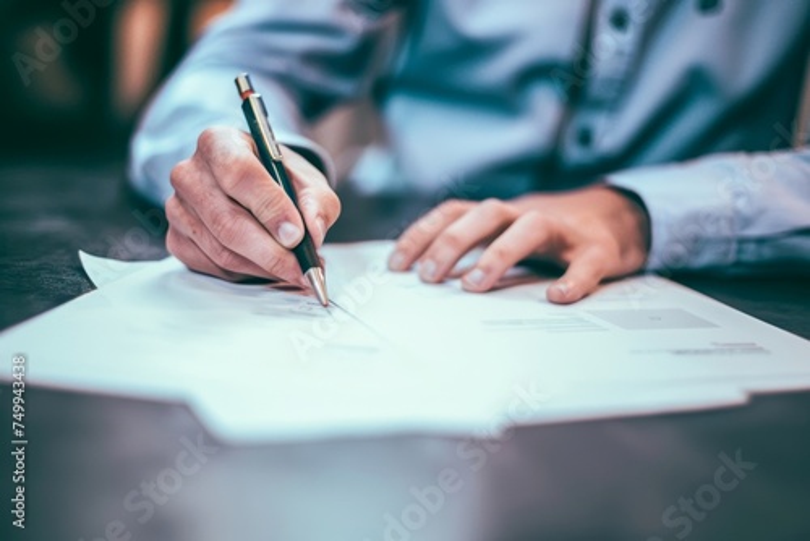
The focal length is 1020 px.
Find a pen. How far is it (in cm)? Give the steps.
Position in the image: (281, 178)
Edge pixels: (242, 73), (326, 305)
Apparent size = sqrt((326 - 242)^2 + (305 - 73)^2) = 247 px
Physical size: about 12.5 cm
Depth = focal length * physical size / apparent size = 1020 * 12.5 / 247 = 51.6 cm
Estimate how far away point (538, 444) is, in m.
0.38
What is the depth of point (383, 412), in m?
0.38
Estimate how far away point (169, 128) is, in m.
0.70
